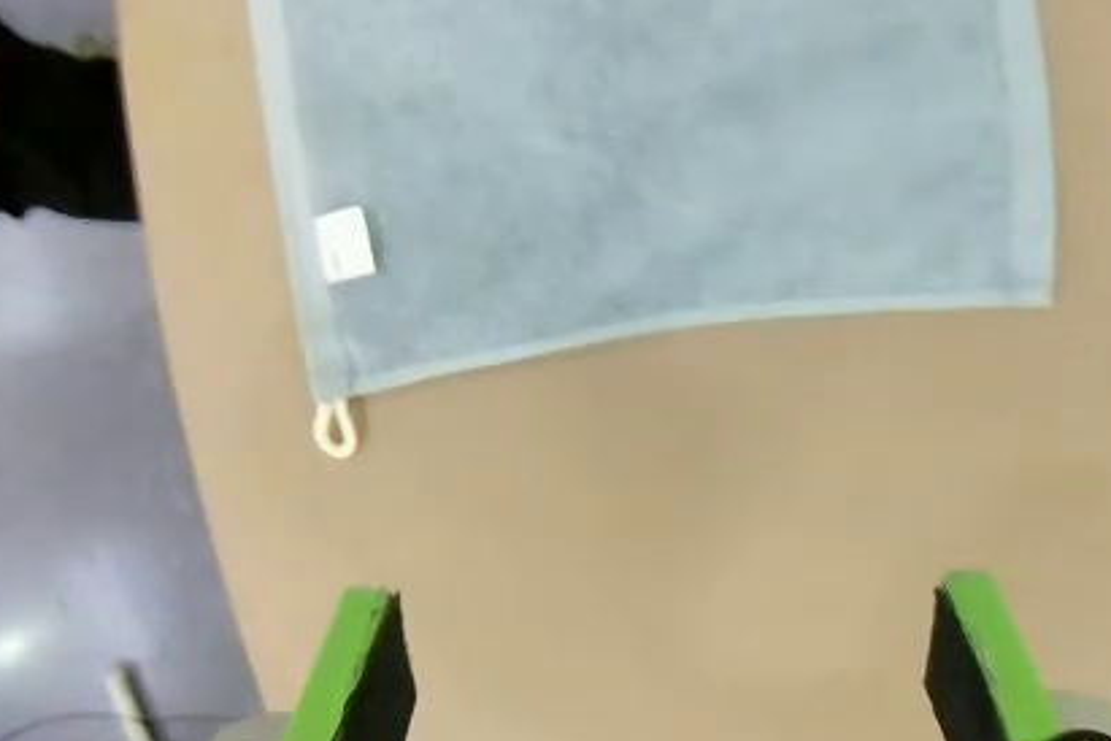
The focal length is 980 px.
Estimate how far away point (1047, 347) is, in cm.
38.7
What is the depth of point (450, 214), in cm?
42.8
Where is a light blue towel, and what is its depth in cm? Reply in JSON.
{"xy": [647, 31], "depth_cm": 39.4}
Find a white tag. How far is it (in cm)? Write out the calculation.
Location: (344, 247)
Opposite edges: (337, 212), (351, 278)
Apparent size = sqrt((351 - 337)**2 + (278 - 212)**2) = 67 px
Real size ~ 3.2 cm
Depth = focal length * real size / apparent size = 980 * 3.2 / 67 = 46.8 cm
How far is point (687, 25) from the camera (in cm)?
39.0
